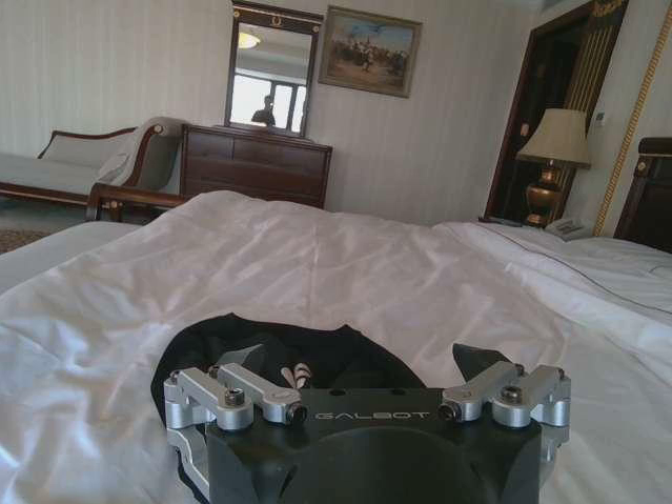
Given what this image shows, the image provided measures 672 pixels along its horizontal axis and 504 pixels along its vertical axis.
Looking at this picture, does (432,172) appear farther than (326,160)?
Yes

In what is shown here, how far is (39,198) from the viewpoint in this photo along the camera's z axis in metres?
2.953

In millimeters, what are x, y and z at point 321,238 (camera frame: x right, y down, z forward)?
(-45, -41, 1263)

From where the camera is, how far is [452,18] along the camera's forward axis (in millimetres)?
3453

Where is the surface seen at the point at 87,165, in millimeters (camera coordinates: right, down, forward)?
(-2025, -703, 3374)

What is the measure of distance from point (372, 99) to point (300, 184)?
103.2 cm

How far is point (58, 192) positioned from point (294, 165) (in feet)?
5.579

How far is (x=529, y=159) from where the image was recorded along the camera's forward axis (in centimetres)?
257.4

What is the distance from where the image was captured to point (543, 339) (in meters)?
0.800

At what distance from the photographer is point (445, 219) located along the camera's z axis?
3.893 m

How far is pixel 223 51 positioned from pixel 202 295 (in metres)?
3.261

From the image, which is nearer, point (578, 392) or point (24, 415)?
point (24, 415)

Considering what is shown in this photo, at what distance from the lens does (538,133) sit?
2.511 metres

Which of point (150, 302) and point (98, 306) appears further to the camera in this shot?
point (150, 302)

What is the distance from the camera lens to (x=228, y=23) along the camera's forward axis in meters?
3.366

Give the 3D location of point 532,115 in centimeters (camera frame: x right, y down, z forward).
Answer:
(167.0, -116.1, 351.4)

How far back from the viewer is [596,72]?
2.564 meters

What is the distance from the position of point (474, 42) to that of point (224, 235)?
327.3 centimetres

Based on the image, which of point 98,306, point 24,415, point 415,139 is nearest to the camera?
point 24,415

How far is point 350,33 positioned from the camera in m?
3.424

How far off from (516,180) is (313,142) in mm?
1814

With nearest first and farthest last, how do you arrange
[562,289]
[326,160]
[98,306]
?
[98,306] < [562,289] < [326,160]

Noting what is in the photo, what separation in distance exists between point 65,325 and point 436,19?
3743mm
